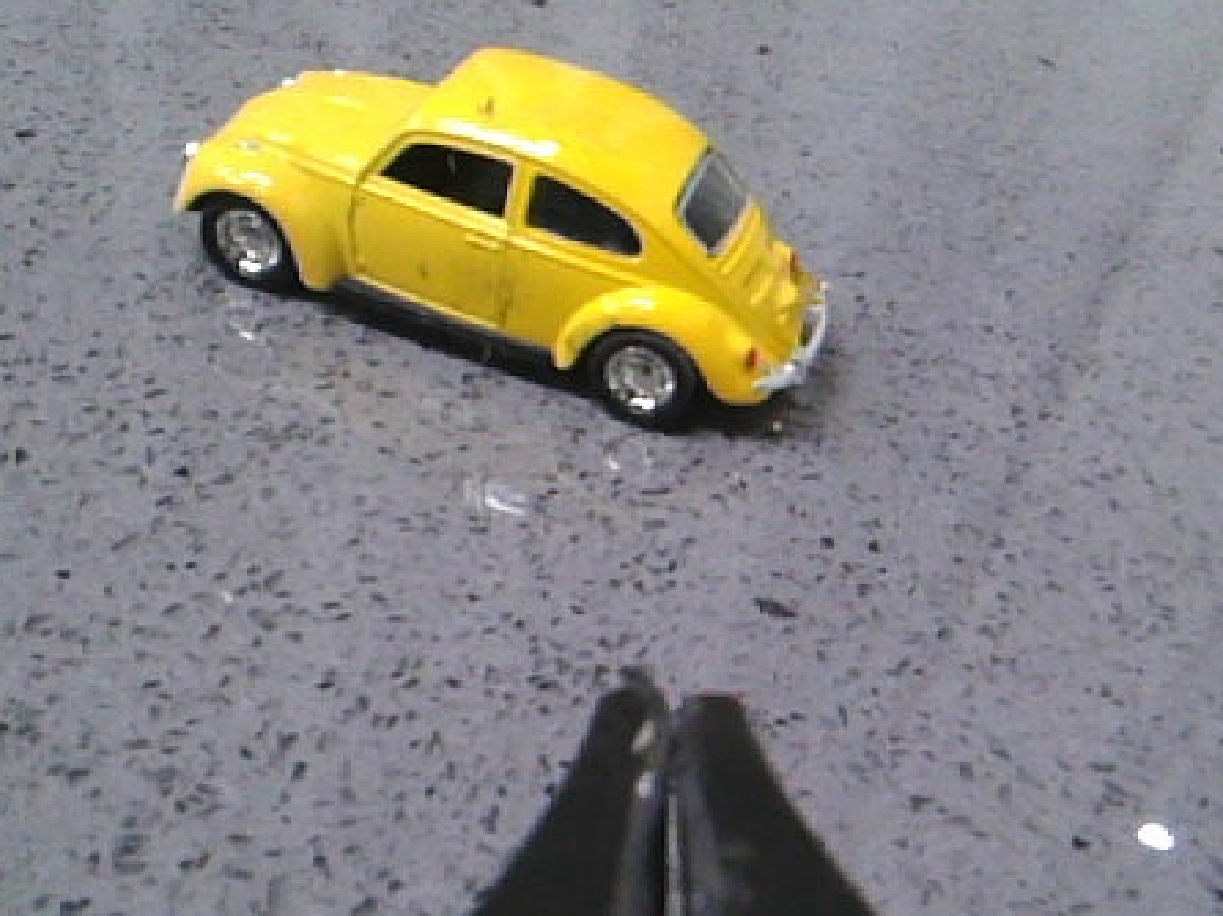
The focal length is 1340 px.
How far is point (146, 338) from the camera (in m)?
0.211
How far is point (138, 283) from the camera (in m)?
0.221
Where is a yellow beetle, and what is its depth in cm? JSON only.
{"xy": [533, 201], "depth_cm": 20.5}
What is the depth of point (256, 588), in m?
0.175
